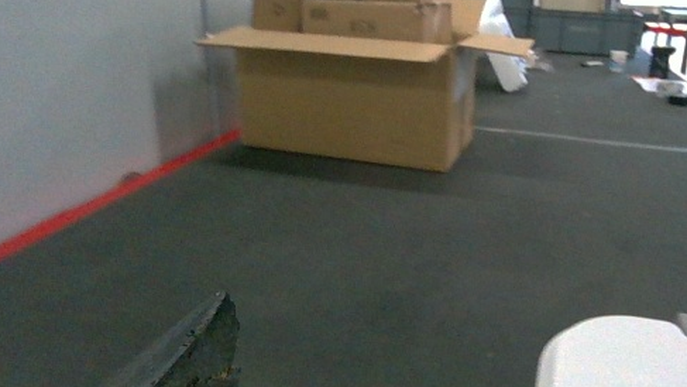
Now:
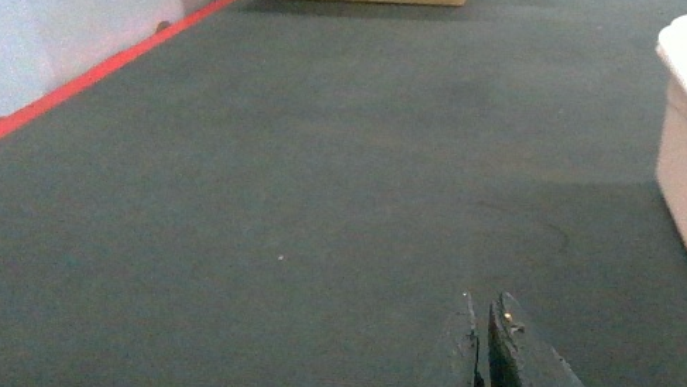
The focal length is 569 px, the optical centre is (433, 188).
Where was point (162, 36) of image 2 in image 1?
[118, 193]
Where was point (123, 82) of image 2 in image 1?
[35, 259]
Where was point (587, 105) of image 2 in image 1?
[528, 345]
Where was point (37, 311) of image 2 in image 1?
out of view
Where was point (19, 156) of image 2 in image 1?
out of view
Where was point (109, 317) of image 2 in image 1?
out of view
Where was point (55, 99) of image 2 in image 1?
out of view
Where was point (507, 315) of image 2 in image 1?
out of view
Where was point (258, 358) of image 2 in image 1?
out of view
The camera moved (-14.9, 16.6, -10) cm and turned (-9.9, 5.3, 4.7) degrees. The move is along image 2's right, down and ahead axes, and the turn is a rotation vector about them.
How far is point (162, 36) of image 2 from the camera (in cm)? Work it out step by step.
Same point in image 1: (118, 193)
Lens distortion: small
With the camera's turn undone = (118, 193) rotated by (9.9, -5.3, -4.7) degrees = (39, 121)
Disparity in x = 39 - 162 = -123 px
Pixels from centre = 39 - 433 = -394 px
Depth = (focal length · move right - pixels from centre · move ahead) / disparity = (569 · (-14.9) - (-394) · (-10)) / (-123) = (-8478.1 - 3940) / (-123) = -12418.1 / (-123) = 101.0 cm
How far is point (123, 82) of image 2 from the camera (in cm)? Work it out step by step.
Same point in image 1: (35, 259)
Lens distortion: small
With the camera's turn undone = (35, 259) rotated by (9.9, -5.3, -4.7) degrees = (-40, 198)
Disparity in x = -40 - 123 = -163 px
Pixels from centre = -40 - 433 = -473 px
Depth = (focal length · move right - pixels from centre · move ahead) / disparity = (569 · (-14.9) - (-473) · (-10)) / (-163) = (-8478.1 - 4730) / (-163) = -13208.1 / (-163) = 81.0 cm
